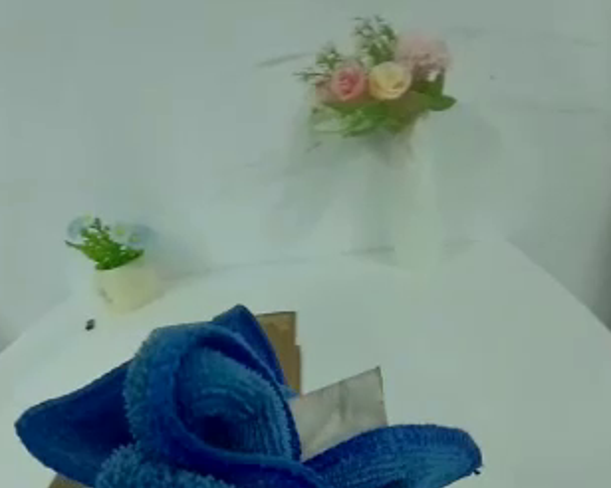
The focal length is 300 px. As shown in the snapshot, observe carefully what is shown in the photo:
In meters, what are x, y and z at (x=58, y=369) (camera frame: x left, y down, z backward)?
(0.345, 0.162, -0.302)

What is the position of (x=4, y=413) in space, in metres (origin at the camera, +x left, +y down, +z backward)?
(0.386, 0.199, -0.220)

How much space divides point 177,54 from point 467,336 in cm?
53.9

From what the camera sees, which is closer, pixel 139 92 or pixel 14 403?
pixel 14 403

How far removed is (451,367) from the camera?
9.93 inches

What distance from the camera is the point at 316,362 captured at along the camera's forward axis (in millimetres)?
282

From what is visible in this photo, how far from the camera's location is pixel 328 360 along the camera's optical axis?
282 mm

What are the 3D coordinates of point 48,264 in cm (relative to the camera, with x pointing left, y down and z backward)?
(60.2, 1.6, -55.4)

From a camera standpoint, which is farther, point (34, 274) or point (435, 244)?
point (34, 274)

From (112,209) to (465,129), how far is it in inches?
23.80

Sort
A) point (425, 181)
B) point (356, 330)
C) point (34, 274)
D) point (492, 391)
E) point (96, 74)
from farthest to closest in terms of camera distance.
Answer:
1. point (34, 274)
2. point (96, 74)
3. point (425, 181)
4. point (356, 330)
5. point (492, 391)

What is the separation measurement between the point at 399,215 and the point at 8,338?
46.07 inches

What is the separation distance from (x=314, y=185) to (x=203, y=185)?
0.593 ft

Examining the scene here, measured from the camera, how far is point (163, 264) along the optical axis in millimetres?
539

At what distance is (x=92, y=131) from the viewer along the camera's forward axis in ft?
1.513

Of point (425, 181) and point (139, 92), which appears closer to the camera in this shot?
point (425, 181)

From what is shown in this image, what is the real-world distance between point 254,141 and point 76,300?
48.9 cm

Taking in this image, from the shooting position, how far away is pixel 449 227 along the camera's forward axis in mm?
486

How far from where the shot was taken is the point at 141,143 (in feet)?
1.536

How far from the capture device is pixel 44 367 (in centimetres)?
30.7

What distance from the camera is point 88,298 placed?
0.515 metres

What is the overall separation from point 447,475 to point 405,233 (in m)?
0.373

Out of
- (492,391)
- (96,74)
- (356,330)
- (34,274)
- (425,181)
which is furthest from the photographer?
(34,274)
